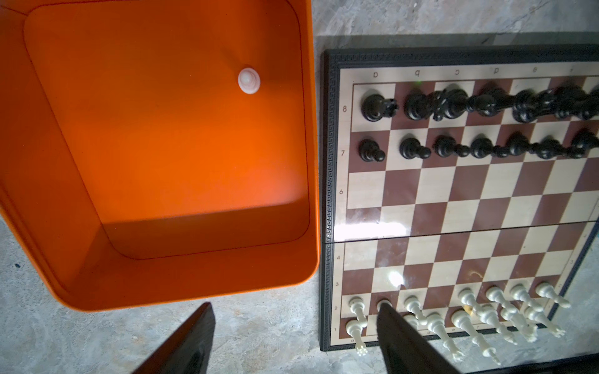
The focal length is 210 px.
**Question:** To get the white pawn seen at (541, 290) closer to the gripper, should someone slide it left or right in the camera image?
**Answer:** left

**Question:** After the wrist spins the camera 360 degrees about its viewing axis, where does the white pawn seen at (541, 290) appear, left or right?
**Answer:** right

